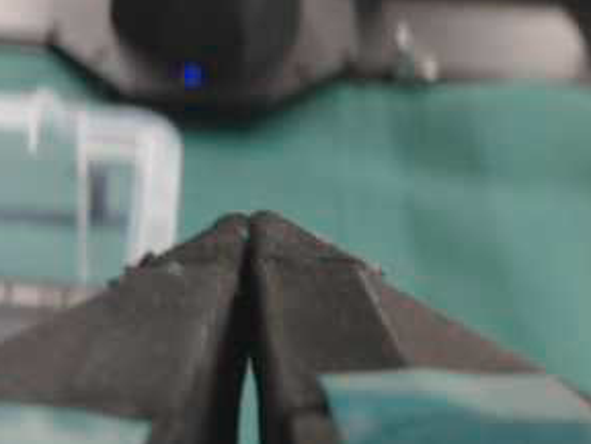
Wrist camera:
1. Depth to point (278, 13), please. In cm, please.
I'd say 80.5 cm.
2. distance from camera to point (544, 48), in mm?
About 909 mm.
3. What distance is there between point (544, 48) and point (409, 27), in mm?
~95 mm
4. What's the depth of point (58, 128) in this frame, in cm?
Depth: 55.0 cm.
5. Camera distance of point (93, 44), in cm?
The depth is 81.7 cm.
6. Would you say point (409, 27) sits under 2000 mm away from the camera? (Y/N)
Y.
